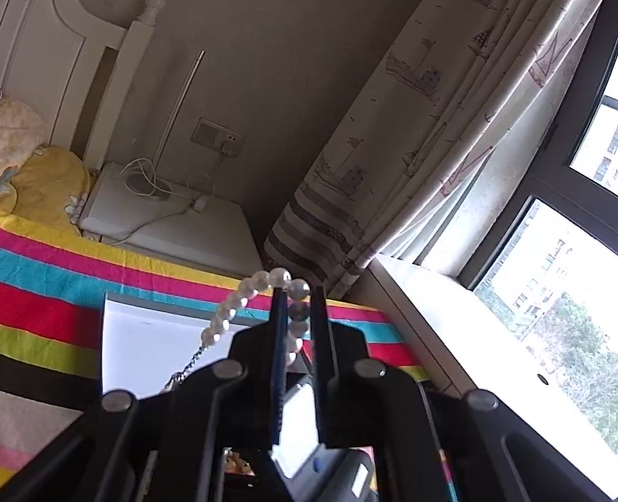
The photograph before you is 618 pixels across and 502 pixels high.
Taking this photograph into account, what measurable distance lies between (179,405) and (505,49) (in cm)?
95.6

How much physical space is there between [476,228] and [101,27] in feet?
4.324

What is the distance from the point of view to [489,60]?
0.737m

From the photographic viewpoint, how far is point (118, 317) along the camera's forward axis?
423 millimetres

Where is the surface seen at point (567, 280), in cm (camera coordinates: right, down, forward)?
(76.4, 10.9, 87.7)

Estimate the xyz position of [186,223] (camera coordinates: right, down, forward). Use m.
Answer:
(-0.355, -0.075, 1.010)

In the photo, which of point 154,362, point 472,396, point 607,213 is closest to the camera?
point 472,396

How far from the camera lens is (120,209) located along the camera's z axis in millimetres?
885

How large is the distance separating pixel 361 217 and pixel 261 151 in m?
0.459

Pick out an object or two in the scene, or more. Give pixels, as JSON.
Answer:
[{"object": "white pearl necklace", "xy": [230, 314]}]

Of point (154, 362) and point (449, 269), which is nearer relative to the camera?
point (154, 362)

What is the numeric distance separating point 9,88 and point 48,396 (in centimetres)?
105.5

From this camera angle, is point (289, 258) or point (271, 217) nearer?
point (289, 258)

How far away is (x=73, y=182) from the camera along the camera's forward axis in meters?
0.853

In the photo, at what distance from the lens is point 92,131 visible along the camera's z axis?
37.32 inches

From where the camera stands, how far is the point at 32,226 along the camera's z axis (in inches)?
17.62

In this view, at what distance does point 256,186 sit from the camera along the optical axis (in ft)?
4.317

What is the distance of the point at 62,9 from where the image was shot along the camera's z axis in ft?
2.305
